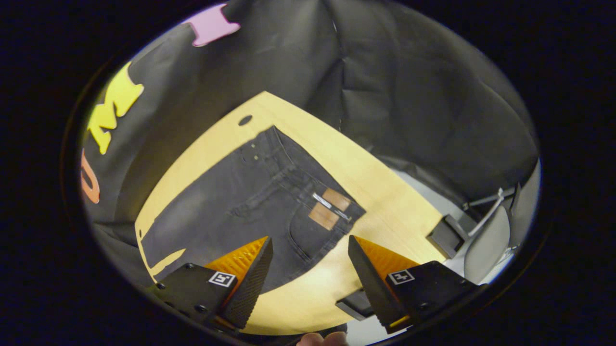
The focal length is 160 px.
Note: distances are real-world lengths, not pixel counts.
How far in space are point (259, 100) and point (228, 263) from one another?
581mm

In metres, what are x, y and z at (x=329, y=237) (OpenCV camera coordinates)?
(0.031, 0.103, 0.216)

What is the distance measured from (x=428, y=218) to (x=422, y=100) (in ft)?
1.986

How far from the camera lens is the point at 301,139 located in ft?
1.057

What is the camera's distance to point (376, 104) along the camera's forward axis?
2.104 ft

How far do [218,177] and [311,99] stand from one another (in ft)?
1.767

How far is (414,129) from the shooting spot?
0.630 meters

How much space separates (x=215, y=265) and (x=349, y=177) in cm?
23.2

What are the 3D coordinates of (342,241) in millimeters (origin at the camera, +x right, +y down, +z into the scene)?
(50, 109, 209)

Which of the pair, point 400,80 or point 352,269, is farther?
point 400,80

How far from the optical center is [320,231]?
225mm

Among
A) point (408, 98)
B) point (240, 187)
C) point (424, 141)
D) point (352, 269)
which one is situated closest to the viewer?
point (352, 269)

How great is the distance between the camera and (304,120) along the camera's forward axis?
35.2cm

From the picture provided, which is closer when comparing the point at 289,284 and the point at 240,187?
the point at 289,284

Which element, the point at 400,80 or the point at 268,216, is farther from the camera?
the point at 400,80

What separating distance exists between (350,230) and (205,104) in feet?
2.008

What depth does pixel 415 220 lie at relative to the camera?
0.191 metres

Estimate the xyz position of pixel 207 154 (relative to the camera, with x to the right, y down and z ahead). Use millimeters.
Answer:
(-330, -85, 420)

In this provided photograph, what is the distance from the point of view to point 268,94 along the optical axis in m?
0.496

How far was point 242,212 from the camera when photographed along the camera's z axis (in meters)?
0.270

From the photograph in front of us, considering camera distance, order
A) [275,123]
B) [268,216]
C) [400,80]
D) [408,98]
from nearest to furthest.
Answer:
[268,216], [275,123], [400,80], [408,98]

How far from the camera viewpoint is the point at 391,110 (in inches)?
24.57

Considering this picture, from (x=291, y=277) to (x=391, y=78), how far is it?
80.7cm
